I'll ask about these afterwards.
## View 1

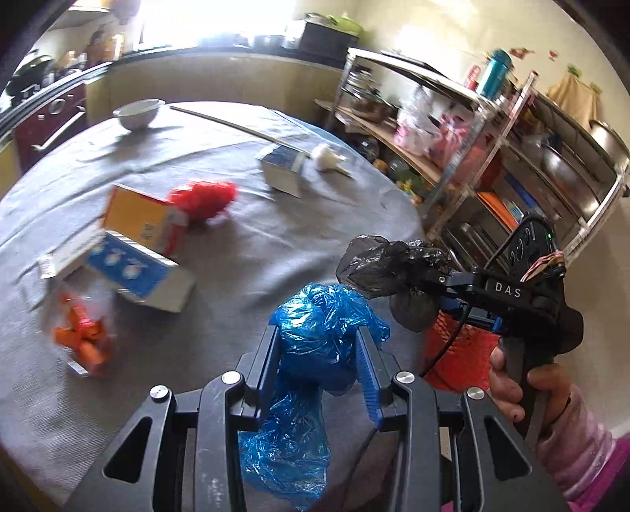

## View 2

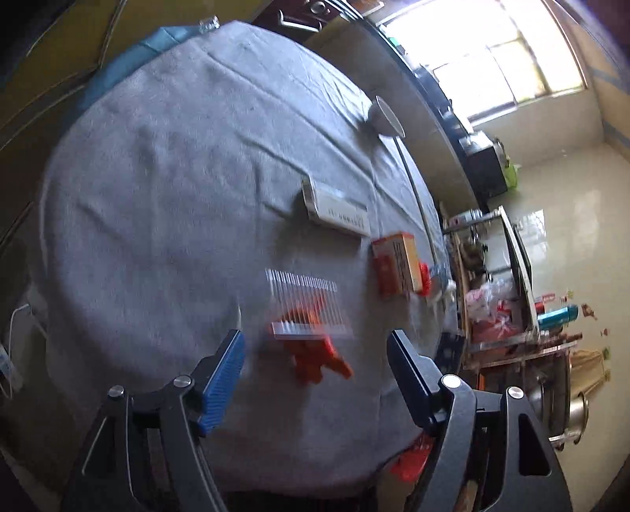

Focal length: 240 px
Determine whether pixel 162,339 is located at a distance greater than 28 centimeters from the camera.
no
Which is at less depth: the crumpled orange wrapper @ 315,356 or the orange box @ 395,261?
the crumpled orange wrapper
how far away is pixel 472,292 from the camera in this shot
84.2 centimeters
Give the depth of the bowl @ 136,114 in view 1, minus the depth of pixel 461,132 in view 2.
-107.6 centimeters
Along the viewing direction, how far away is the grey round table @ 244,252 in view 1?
24.8 centimeters
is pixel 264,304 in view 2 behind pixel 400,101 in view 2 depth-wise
no
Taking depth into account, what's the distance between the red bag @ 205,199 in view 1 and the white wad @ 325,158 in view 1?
22.8 centimeters
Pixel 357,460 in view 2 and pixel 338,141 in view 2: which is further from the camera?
pixel 338,141 in view 2
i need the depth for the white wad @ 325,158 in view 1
37.7 centimeters
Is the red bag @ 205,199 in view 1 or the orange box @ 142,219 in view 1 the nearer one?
the orange box
